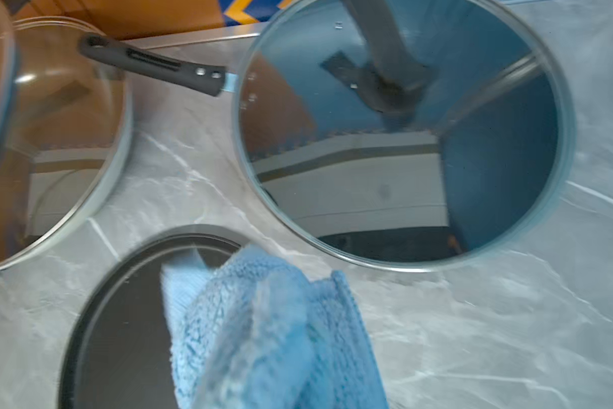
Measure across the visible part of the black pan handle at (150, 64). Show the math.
Real size ~ 16.7 cm
Opposite edges: (78, 46), (225, 83)
Size in pixels = sqrt((225 - 78)**2 + (83 - 46)**2) = 152 px
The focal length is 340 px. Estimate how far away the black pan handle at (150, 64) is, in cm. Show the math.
Depth = focal length * real size / size in pixels = 340 * 16.7 / 152 = 37.4 cm
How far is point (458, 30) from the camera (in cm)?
37.7
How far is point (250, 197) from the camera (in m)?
0.408
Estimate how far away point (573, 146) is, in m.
0.283
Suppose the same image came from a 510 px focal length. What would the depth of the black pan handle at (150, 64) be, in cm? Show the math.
Depth = focal length * real size / size in pixels = 510 * 16.7 / 152 = 56.0 cm
